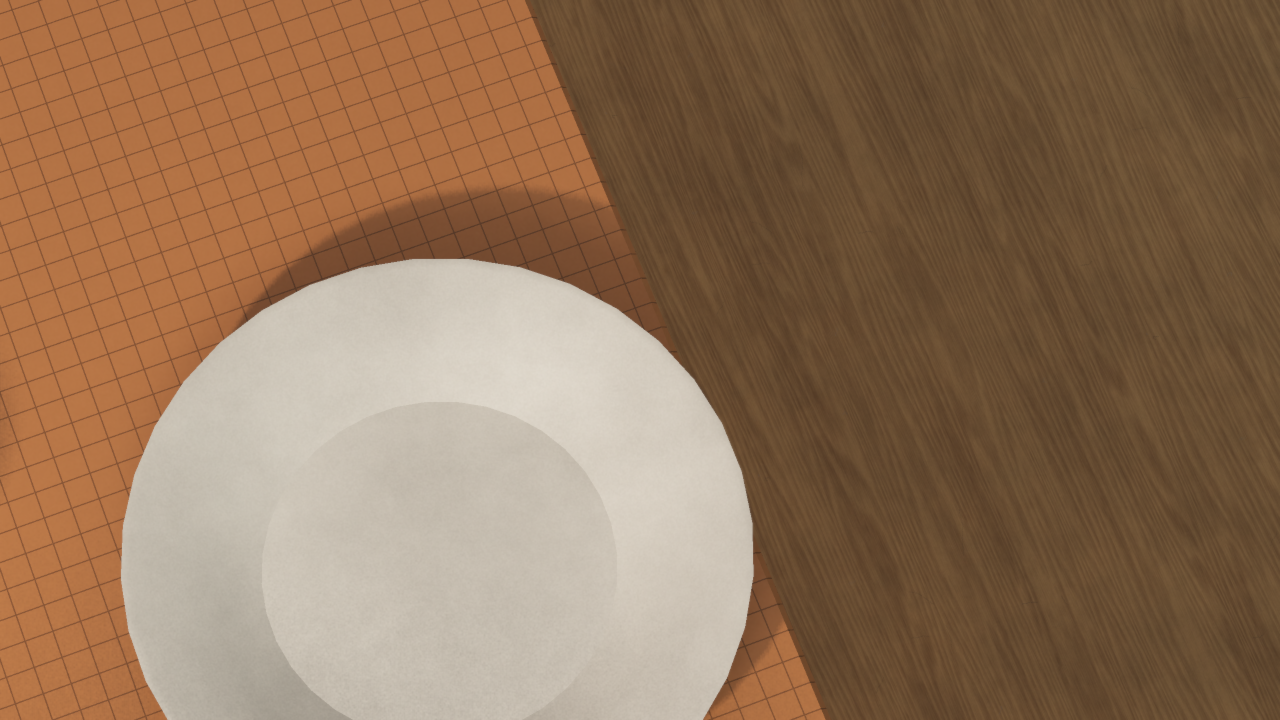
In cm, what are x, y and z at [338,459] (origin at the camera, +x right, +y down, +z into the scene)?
(-9.8, 3.2, 127.5)

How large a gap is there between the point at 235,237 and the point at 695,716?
0.23 m

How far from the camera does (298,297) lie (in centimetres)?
127.5

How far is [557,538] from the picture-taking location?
1.27 m

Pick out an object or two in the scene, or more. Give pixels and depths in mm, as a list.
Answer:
- plate [437, 512]: 1269 mm

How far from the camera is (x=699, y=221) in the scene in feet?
6.52

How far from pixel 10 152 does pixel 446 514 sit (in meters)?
0.20

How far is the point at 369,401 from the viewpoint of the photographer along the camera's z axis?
1281 mm

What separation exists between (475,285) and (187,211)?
4.12 inches

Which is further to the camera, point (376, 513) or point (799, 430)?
point (799, 430)

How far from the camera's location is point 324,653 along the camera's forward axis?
1252 mm

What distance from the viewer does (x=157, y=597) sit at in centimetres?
124.2

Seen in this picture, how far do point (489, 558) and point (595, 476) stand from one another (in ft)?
0.14

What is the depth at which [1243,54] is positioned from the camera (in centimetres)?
202.6

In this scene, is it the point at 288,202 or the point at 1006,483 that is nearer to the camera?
the point at 288,202

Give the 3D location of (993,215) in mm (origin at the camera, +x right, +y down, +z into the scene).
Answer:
(179, -73, 1991)

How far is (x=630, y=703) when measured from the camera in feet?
4.06
